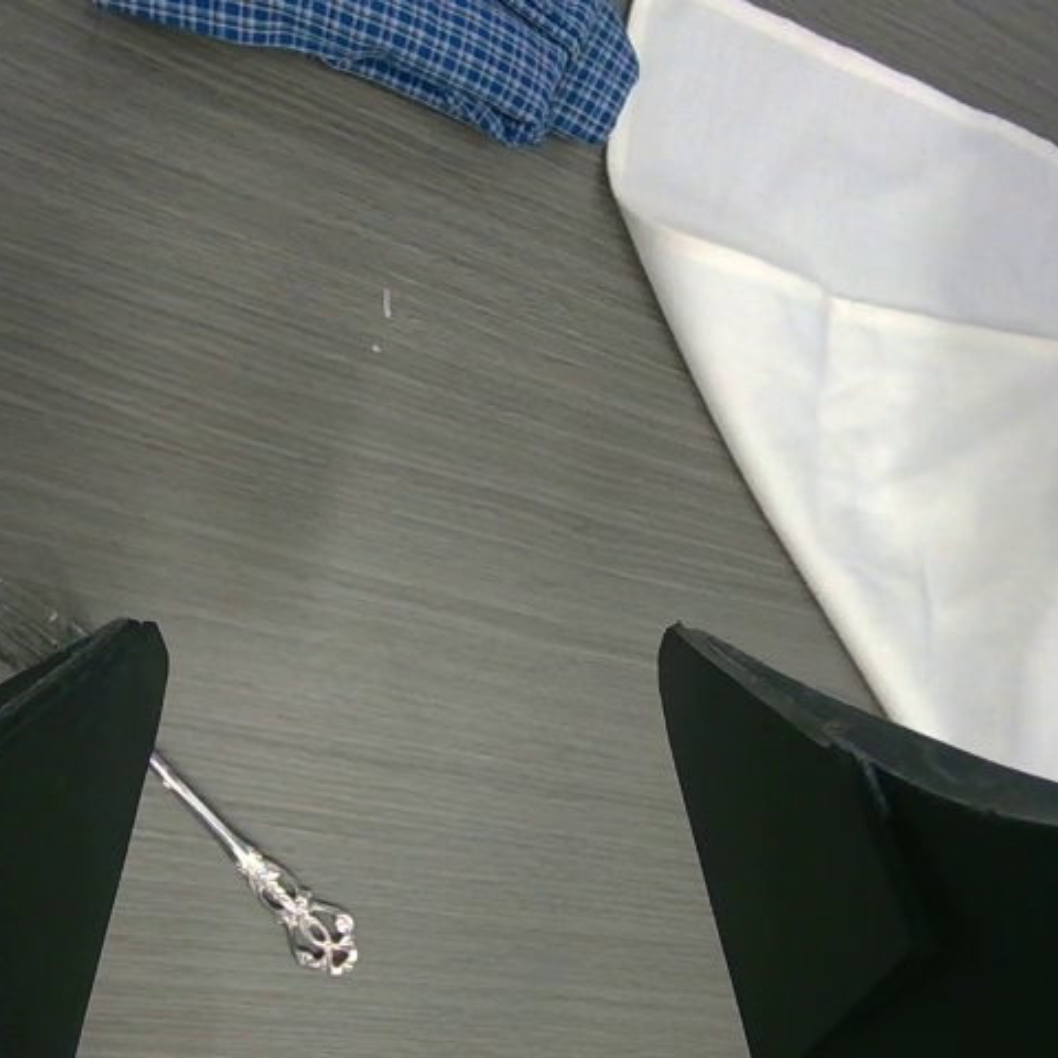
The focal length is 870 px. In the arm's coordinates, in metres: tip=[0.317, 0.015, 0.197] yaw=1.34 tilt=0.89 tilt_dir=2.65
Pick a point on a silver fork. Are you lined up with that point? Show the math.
Silver fork: pixel (18, 627)
Spot straight below the gripper: (264, 568)
Offset right in the image ≈ -0.085 m
Offset up in the image ≈ -0.019 m
Image right, in the arm's axes = (cos(yaw), sin(yaw)) = (cos(1.34), sin(1.34)) = (0.229, 0.973)
Image up, in the arm's axes = (-sin(yaw), cos(yaw)) = (-0.973, 0.229)
Move = offset right × image right + offset up × image up = -0.085 × (0.229, 0.973) + (-0.019) × (-0.973, 0.229) = (-0.001, -0.087) m
New position = tip + move = (0.317, 0.015) + (-0.001, -0.087) = (0.316, -0.072) m
Length of the move = √((-0.001)² + (-0.087)²) = 0.087 m
Lined up (within 0.02 m)? 0.087 ≥ 0.02, so no
